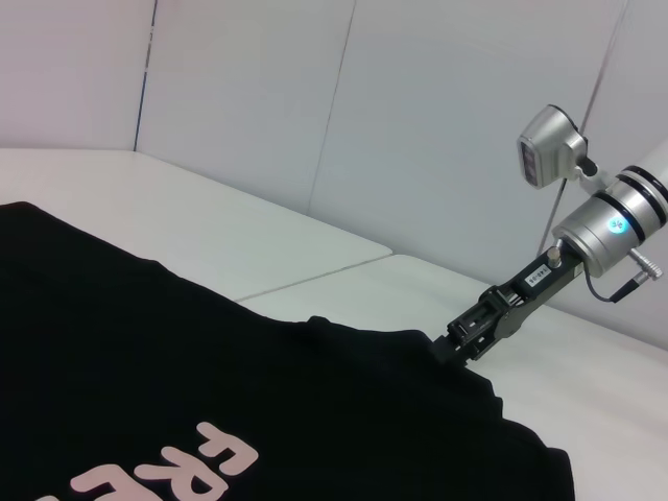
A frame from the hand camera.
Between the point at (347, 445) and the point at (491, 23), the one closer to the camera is the point at (347, 445).
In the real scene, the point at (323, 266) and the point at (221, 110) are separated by 15.7 in, point to point.
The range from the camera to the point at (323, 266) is 30.2 in.
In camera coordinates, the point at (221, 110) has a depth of 40.6 in.
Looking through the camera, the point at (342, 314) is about 25.2 in away.
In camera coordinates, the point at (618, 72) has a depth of 29.7 in.
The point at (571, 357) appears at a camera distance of 26.5 in.
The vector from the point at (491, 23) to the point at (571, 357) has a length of 16.9 in.
